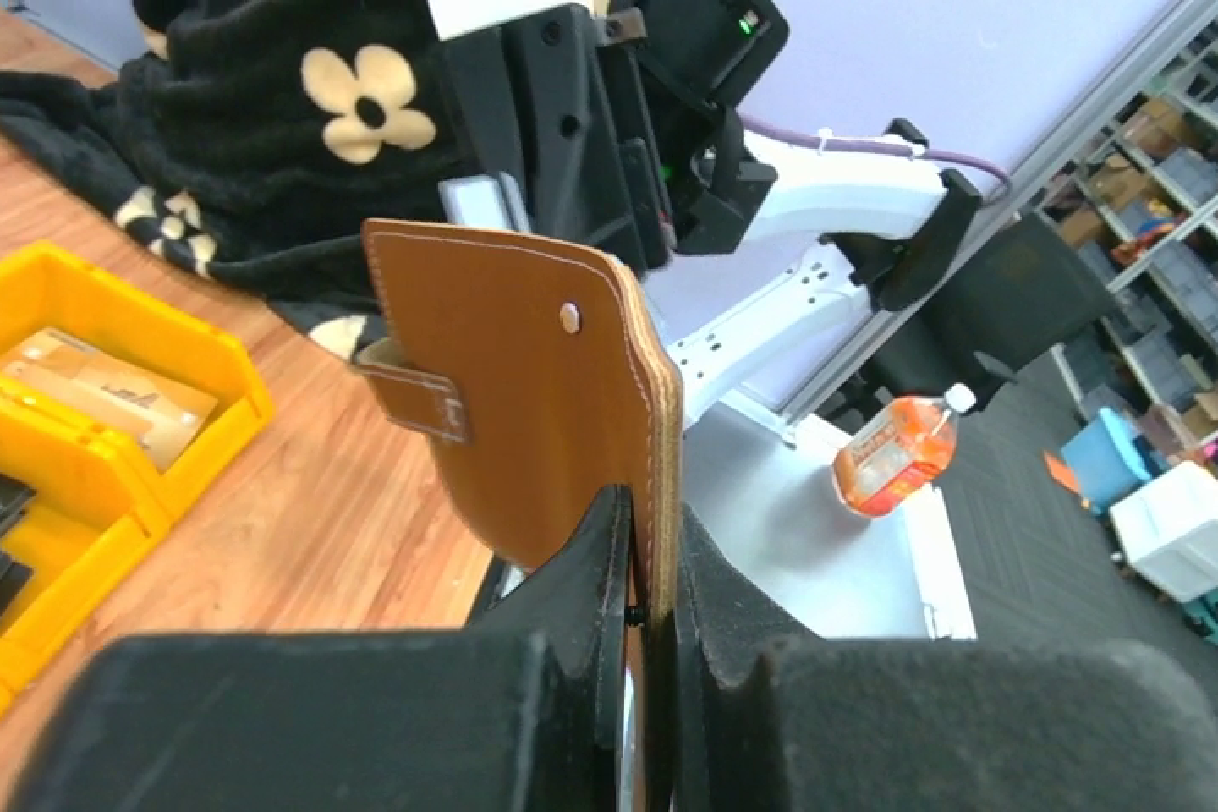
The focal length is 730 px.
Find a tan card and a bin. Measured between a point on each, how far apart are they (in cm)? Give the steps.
Tan card: at (104, 395), depth ~ 50.1 cm
Bin: at (183, 330), depth ~ 51.0 cm
Gap across the image ~ 6.7 cm
Depth gap = 51.0 - 50.1 = 0.9 cm
Straight-line distance = sqrt(gap across the image**2 + depth gap**2) = sqrt(6.7**2 + 0.9**2) = 6.8 cm
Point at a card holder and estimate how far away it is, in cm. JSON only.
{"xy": [528, 381], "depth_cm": 17.1}
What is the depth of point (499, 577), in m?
0.61
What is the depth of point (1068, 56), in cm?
69.8
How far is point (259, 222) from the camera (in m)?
0.63
